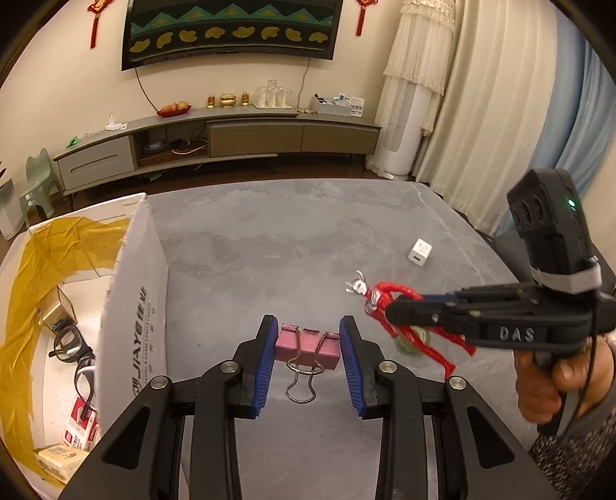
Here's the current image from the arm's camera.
[request] Could you estimate how far the surface at 300,101 is from the camera? Use a full sentence.
[reply] Along the camera's viewing axis, the surface at 300,101 is 148.2 cm out.
[request] What's the distance from my viewpoint to the surface at 158,114? Tell me briefly.
[reply] The depth of the surface at 158,114 is 107.7 cm.
[request] Does the surface at 120,270 sit beyond the 7.6 cm mark from the camera? Answer yes or no.
[reply] Yes.
[request] Estimate how far from the lens the surface at 250,77 is. Tell me briefly.
[reply] The depth of the surface at 250,77 is 122.7 cm.
[request] Compare the depth of the surface at 318,401 and the surface at 295,197; which is closer to the camera? Use a full sentence.
[reply] Of the surface at 295,197 and the surface at 318,401, the one nearer the lens is the surface at 318,401.
[request] how far the surface at 310,404 from the surface at 120,270
Use a full sentence.
[reply] Between the surface at 310,404 and the surface at 120,270, the distance is 20.9 cm.
[request] How far away does the surface at 310,404 sit from the point where this was shot? Use a full sentence.
[reply] The camera sees the surface at 310,404 at a depth of 20.4 cm.
